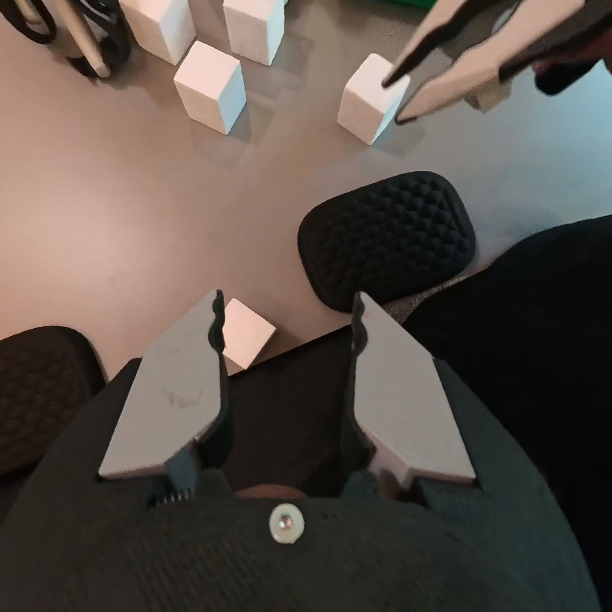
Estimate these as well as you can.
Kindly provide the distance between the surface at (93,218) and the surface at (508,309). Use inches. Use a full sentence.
The surface at (508,309) lies at a distance from the surface at (93,218) of about 16.7 in.
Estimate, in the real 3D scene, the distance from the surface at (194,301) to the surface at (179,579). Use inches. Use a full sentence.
Going straight from the surface at (194,301) to the surface at (179,579) covers 11.6 in.
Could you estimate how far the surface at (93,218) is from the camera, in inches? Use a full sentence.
From the look of it, the surface at (93,218) is 12.4 in from the camera.
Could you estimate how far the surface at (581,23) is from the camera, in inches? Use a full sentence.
The z-distance from the camera to the surface at (581,23) is 6.8 in.
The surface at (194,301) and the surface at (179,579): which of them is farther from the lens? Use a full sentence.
Of the surface at (194,301) and the surface at (179,579), the more distant from the viewpoint is the surface at (194,301).
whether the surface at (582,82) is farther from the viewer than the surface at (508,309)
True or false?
true
